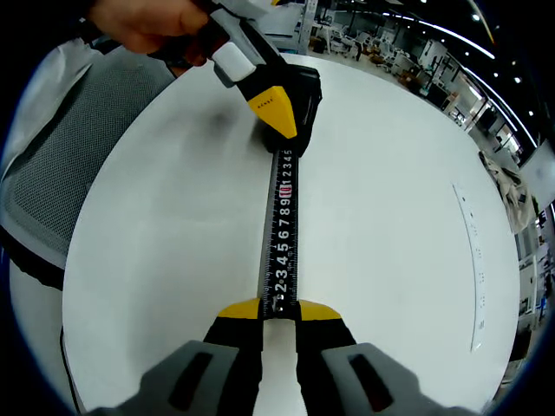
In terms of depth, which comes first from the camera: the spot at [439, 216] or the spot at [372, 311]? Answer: spot at [372, 311]
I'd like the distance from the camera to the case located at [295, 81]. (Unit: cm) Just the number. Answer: 13.1
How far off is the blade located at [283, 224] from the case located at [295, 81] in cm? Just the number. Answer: 12.5
